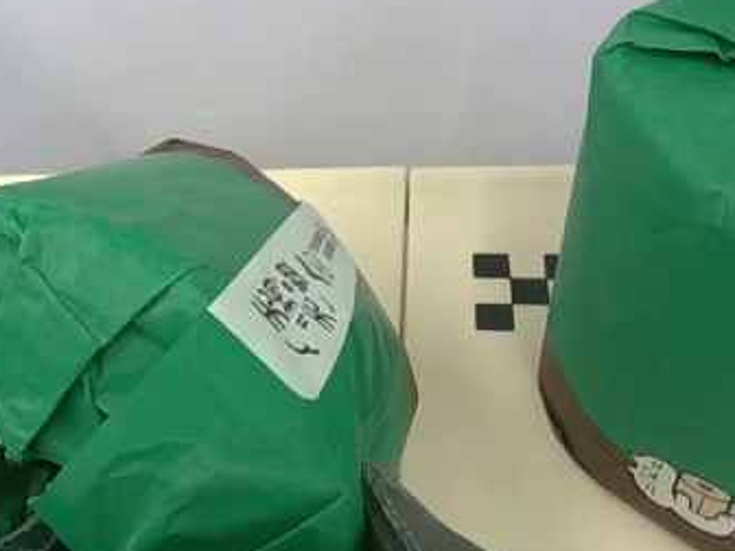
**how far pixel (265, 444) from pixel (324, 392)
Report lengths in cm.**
approximately 1.7 centimeters

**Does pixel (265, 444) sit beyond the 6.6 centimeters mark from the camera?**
yes

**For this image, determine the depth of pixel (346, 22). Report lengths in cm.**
approximately 50.1 centimeters

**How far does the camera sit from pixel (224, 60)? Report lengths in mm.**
approximately 526 millimeters

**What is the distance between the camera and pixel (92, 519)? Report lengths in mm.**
approximately 100 millimeters

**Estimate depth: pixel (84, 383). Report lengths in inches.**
approximately 4.5 inches

